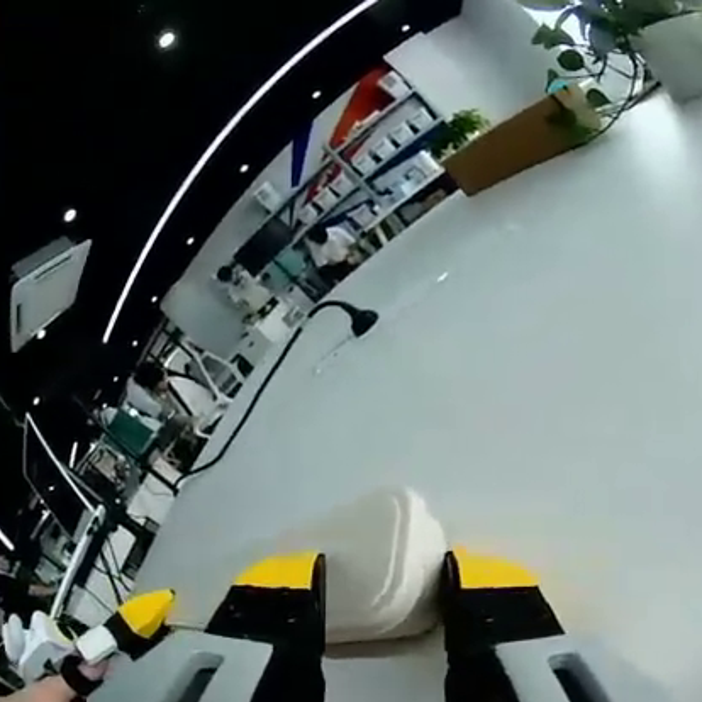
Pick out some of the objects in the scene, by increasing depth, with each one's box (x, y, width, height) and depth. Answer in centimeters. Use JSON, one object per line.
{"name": "brown cardboard box", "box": [443, 85, 157, 110], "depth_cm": 43.6}
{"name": "black power cord", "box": [173, 300, 205, 193], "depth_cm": 43.7}

